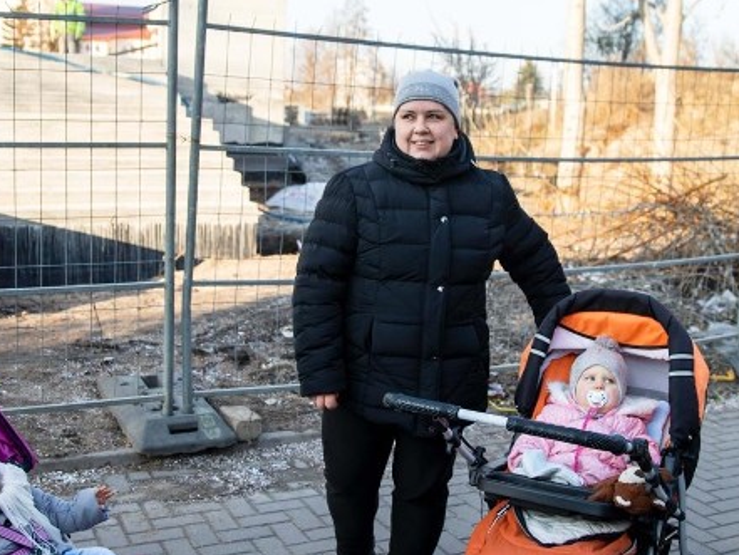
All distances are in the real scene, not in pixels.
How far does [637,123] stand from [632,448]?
5463 mm

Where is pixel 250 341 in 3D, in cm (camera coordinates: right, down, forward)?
(-93, 50, 768)

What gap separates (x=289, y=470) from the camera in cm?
539

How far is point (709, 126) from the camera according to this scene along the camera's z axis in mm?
7823

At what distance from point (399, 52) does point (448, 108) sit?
2295 mm

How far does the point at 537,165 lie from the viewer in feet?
22.1

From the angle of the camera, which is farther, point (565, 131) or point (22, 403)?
point (565, 131)

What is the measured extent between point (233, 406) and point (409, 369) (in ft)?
8.48

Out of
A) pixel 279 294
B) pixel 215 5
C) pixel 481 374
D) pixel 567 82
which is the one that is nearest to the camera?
pixel 481 374

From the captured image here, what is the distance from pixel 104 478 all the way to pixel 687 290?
566cm

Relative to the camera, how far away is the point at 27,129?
10.7 metres

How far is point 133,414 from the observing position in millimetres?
5605

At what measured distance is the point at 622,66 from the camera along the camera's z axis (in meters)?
5.54

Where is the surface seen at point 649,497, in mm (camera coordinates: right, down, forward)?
(838, 654, 2865)

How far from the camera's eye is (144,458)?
5357 mm

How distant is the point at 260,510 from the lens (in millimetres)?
4903

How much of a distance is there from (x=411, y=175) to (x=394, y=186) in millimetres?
78

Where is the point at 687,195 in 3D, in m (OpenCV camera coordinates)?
(2.77, -0.71, 8.19)

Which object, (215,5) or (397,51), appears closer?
(397,51)

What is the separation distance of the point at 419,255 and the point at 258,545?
1792 mm

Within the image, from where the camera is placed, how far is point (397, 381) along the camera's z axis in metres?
3.62

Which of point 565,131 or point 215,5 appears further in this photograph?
point 215,5

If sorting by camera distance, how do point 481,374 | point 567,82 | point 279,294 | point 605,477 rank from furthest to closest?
1. point 279,294
2. point 567,82
3. point 481,374
4. point 605,477
